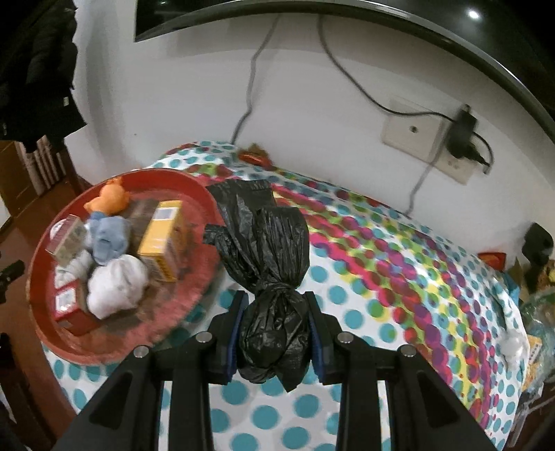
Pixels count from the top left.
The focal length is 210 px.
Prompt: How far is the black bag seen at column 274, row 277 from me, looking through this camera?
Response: I'd say 108 mm.

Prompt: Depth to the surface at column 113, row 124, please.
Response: Its depth is about 592 mm.

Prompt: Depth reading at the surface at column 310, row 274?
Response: Roughly 246 mm from the viewpoint.

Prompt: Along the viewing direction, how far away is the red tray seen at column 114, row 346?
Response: Its depth is about 150 mm.

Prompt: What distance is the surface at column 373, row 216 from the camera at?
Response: 336 mm.

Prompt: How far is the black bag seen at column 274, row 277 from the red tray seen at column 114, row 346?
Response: Roughly 199 mm in a straight line.

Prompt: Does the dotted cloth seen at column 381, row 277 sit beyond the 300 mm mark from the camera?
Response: nope

